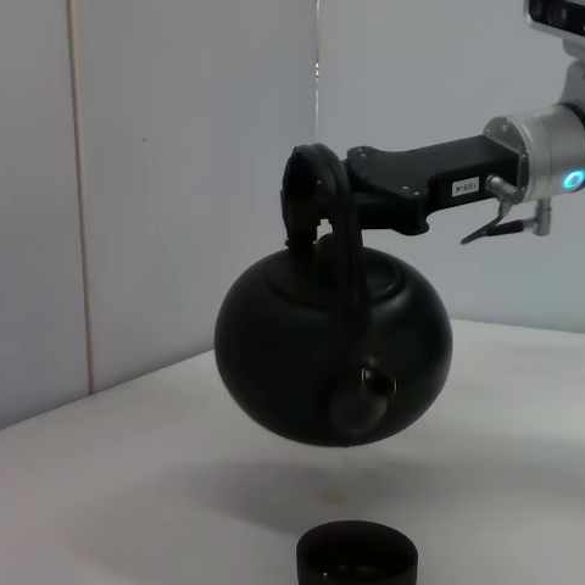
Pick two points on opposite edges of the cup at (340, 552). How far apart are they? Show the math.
Real span: about 5.1 cm
Opposite edges: (296, 552), (417, 552)
Span in the image = 417 - 296 = 121 px
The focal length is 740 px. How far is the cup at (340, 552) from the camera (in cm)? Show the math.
Distance from the camera = focal length * real span / span in the image = 740 * 5.1 / 121 = 31.2 cm
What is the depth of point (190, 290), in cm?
72.0
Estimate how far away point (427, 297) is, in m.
0.376
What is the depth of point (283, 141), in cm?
84.3
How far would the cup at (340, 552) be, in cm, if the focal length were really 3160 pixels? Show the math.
Distance from the camera = focal length * real span / span in the image = 3160 * 5.1 / 121 = 133.2 cm
